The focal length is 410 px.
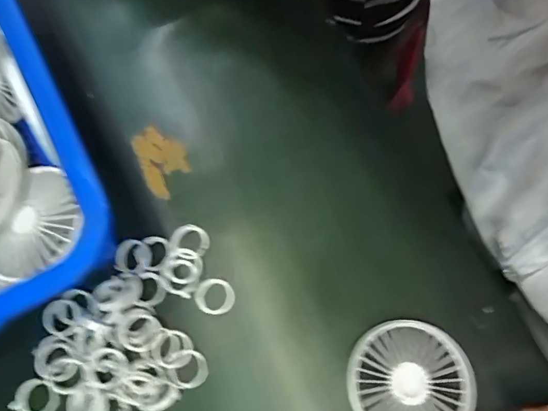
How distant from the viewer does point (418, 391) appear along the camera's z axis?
11.36 inches

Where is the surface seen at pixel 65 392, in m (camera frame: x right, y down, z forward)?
(-0.152, 0.137, 0.302)

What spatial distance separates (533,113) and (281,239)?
42.2cm

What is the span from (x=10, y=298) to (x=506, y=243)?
11.95 inches

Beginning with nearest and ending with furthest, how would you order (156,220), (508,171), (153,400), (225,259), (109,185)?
1. (508,171)
2. (153,400)
3. (109,185)
4. (156,220)
5. (225,259)

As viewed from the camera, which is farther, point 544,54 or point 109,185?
point 109,185

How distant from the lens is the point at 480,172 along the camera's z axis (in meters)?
0.259

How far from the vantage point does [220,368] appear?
0.574 meters

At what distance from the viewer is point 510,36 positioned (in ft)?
0.673

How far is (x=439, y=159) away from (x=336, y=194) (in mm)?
157

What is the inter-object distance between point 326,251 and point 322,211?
0.062 m

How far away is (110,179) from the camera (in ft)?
1.569

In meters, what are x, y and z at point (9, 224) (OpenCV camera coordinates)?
(-0.184, 0.014, 0.295)

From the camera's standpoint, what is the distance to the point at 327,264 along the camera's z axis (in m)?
0.620

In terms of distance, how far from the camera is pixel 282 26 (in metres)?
0.426

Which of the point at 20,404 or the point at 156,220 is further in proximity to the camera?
the point at 156,220

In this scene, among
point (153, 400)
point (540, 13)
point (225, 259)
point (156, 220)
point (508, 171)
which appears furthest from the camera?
point (225, 259)

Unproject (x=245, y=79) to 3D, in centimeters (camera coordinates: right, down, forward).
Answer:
(-3.1, -13.9, 46.0)

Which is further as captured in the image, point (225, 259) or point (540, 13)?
point (225, 259)

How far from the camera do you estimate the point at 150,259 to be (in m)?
0.326

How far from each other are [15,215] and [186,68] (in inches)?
8.48

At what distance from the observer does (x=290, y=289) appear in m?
0.611

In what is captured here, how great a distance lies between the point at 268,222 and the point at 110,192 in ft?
0.707
